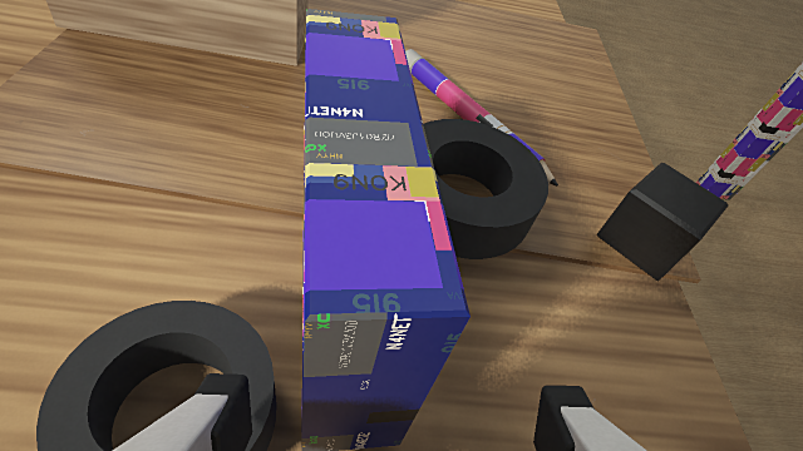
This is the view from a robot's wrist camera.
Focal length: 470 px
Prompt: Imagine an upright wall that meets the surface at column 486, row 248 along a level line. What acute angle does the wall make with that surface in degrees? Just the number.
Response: 0

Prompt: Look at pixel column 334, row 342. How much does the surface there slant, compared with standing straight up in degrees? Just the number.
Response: 0

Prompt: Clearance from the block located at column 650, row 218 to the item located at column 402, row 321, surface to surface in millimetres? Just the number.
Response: 93

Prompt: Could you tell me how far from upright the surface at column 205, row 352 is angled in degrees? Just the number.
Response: 0

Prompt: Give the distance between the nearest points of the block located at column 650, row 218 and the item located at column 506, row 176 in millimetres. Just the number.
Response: 28

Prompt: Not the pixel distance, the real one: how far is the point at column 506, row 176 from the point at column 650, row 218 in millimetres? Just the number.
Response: 55

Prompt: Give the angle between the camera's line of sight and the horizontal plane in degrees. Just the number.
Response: 48

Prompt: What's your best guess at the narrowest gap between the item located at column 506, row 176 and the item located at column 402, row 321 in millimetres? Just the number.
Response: 8

